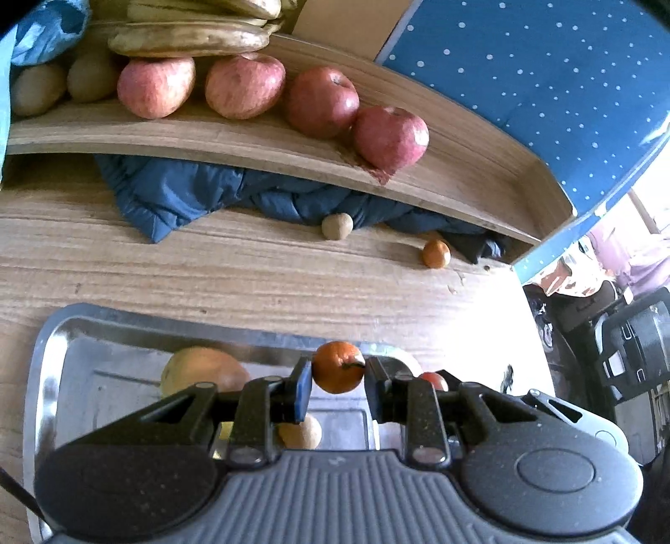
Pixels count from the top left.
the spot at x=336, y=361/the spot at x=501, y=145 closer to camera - The spot at x=336, y=361
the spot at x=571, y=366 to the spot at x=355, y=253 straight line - 73.2 inches
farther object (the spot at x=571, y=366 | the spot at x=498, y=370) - The spot at x=571, y=366
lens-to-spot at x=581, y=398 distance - 51.4 inches
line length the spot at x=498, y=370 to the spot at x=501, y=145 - 11.5 inches
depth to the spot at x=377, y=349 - 9.7 inches
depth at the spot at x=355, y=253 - 12.0 inches
